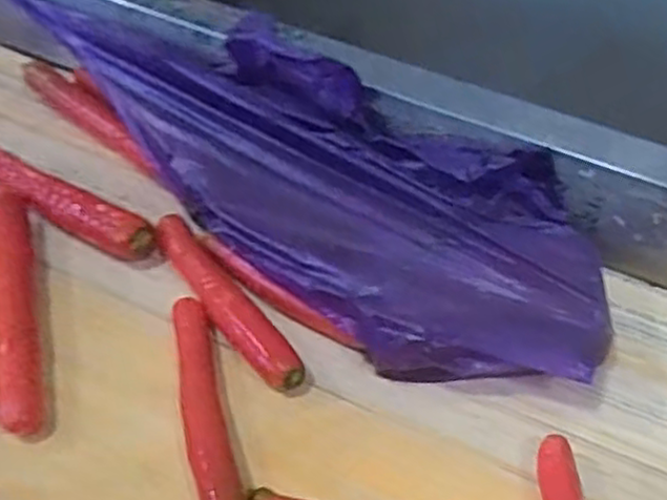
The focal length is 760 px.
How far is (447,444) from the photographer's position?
0.63 m

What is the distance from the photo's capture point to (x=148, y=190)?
889mm

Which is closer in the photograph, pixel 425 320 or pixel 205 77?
pixel 425 320

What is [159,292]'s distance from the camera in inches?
30.63

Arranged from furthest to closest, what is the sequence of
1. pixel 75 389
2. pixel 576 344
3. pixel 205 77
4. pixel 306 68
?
pixel 205 77
pixel 306 68
pixel 75 389
pixel 576 344

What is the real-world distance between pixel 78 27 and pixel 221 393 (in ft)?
1.65

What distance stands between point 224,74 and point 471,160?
0.29m

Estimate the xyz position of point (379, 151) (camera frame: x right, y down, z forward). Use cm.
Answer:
(5.0, -9.7, 79.8)

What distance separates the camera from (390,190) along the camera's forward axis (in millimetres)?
774

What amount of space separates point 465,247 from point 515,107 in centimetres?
16.2

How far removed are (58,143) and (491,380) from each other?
1.951ft

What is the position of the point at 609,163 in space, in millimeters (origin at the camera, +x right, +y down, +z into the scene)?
(256, -82, 693)

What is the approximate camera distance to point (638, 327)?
0.69 metres

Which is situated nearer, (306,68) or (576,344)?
(576,344)

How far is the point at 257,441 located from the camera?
25.72 inches

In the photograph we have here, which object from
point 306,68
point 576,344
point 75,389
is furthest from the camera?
point 306,68

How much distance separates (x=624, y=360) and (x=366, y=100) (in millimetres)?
375

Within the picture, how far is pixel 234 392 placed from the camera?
2.286 feet

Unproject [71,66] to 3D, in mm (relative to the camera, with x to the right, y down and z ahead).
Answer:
(-296, -208, 1026)

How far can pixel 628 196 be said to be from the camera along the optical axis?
0.69 meters

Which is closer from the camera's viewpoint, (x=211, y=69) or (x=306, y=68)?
(x=306, y=68)

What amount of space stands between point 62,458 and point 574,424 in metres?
0.42

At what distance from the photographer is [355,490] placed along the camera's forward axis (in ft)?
2.00
